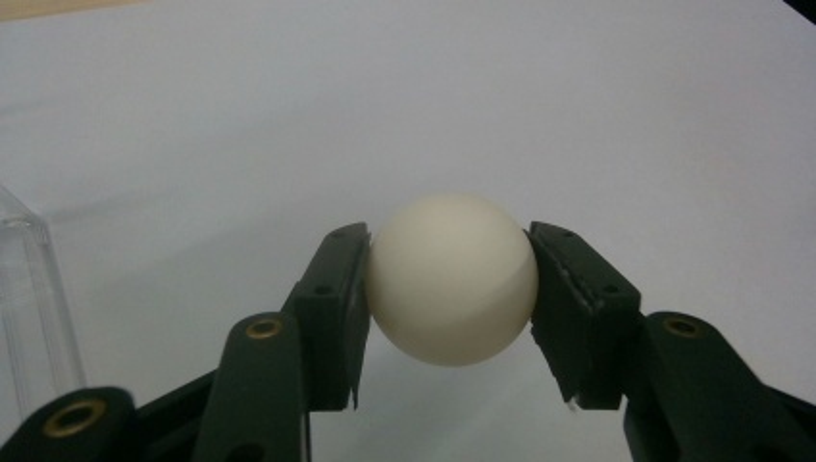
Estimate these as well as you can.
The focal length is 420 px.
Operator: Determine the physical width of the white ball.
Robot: About 35 mm.
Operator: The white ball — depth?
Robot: About 72 mm.
